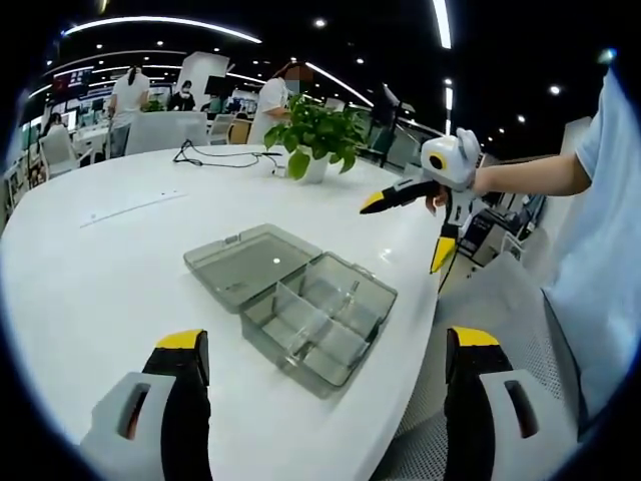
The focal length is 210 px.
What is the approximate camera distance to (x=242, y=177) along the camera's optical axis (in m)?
0.603

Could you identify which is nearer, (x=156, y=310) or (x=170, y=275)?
(x=156, y=310)

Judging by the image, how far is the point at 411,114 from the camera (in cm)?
439.4

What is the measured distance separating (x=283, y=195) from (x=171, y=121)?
83.6 cm

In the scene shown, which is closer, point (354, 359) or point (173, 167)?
point (354, 359)

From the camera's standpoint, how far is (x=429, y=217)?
828 mm

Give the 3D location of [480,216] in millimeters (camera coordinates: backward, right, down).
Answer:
(-2348, 2136, -311)

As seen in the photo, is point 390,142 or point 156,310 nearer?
point 156,310

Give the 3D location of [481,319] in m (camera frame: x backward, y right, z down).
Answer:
(-0.229, 0.226, 0.116)

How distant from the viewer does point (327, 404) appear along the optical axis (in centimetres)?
15.4

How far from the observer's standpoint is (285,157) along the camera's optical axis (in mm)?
981

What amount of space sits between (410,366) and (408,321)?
0.263 ft

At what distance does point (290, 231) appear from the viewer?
40.7 cm

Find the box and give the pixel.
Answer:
(265,330)

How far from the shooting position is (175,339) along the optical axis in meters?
0.074

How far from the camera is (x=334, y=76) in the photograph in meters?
4.098

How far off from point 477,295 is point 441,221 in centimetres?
65.0

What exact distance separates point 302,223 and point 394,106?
1914 mm
